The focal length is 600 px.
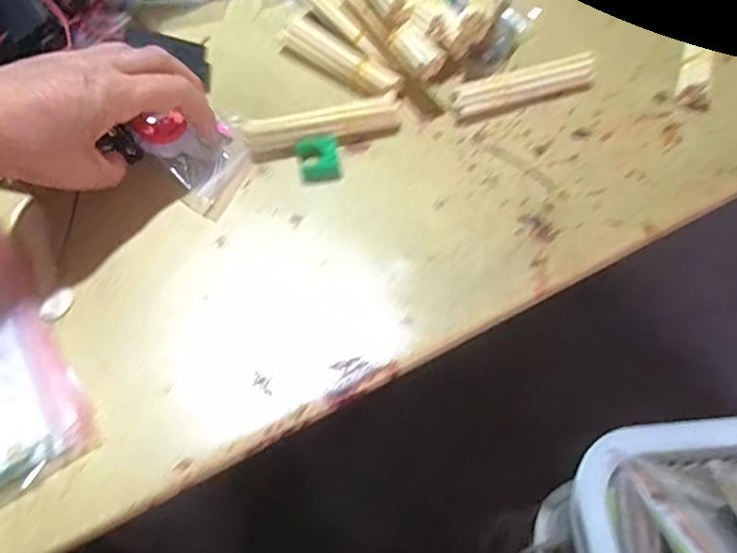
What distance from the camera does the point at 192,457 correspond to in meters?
0.29

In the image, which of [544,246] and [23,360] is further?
[544,246]

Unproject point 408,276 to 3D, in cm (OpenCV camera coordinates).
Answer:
(2.3, 0.0, 35.0)

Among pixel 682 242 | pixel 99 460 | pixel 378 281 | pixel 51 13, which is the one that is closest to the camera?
pixel 99 460

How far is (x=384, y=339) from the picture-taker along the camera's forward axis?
329mm

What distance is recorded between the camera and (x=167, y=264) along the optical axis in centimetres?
35.4

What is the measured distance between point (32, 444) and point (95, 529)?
0.05 meters

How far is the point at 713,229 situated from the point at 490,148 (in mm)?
806

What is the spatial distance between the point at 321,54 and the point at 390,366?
248mm

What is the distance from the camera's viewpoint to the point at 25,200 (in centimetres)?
37.2

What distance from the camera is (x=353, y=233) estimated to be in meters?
0.36

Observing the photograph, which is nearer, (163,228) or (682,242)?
(163,228)

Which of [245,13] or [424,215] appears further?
[245,13]

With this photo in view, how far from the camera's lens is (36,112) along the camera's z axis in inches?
11.61

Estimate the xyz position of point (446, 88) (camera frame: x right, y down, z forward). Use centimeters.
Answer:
(5.5, -13.2, 42.4)

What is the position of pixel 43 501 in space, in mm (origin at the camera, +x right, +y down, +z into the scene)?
(-158, 110, 283)

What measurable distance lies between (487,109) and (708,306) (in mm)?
819

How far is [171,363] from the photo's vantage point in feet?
1.05

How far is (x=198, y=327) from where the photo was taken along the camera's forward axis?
0.33m

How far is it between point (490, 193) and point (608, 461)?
18.5 cm

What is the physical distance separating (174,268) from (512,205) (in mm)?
210

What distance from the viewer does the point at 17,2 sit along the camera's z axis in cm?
38.7

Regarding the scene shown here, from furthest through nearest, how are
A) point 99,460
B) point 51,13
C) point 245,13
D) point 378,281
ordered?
1. point 245,13
2. point 51,13
3. point 378,281
4. point 99,460
